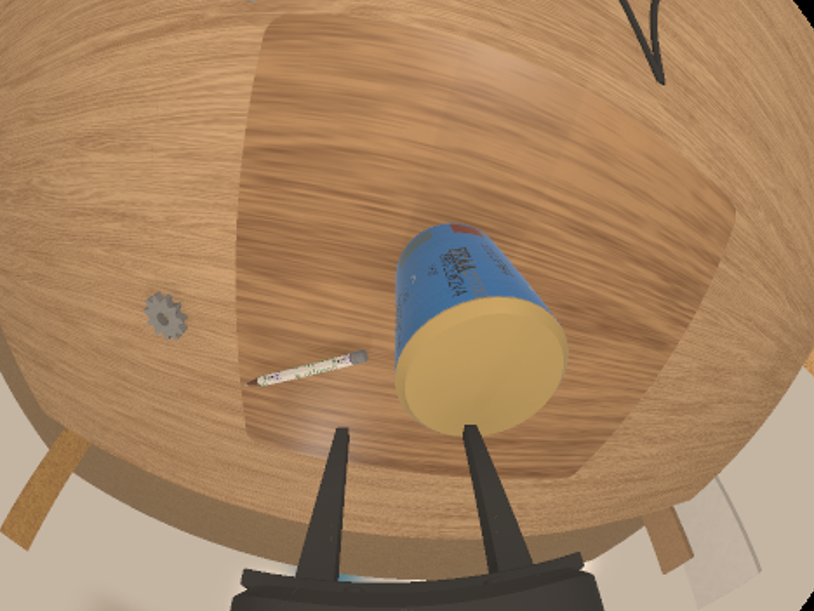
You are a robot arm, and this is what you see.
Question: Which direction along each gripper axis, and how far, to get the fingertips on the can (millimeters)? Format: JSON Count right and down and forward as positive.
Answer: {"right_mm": 21, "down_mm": -46, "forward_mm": 5}

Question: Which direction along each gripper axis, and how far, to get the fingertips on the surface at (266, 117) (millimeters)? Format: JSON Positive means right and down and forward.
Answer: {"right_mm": -82, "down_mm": -130, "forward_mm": 118}

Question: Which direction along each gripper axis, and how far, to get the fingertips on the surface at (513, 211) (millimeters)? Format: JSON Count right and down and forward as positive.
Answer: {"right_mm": 76, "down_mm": -69, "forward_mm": 112}

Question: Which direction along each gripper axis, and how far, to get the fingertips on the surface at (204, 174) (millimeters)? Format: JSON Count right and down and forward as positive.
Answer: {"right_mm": -133, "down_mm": -97, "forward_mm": 122}

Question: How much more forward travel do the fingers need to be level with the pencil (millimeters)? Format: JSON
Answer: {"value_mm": 111}

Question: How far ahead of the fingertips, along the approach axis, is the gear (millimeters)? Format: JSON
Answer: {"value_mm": 116}

